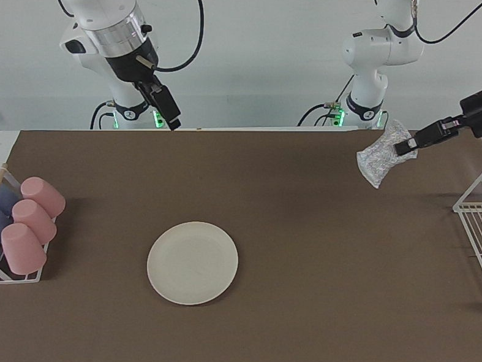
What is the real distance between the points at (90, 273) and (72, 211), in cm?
20.9
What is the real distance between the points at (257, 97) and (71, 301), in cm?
137.2
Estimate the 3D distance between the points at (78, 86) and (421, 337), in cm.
178.7
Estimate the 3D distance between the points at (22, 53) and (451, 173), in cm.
180.0
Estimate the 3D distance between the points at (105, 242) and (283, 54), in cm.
120.3
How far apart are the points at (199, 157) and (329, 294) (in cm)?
56.5
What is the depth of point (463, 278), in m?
0.948
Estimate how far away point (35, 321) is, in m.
0.868
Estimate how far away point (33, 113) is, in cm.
194.3
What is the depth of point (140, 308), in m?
0.892
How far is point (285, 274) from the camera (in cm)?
94.9
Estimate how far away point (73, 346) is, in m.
0.839
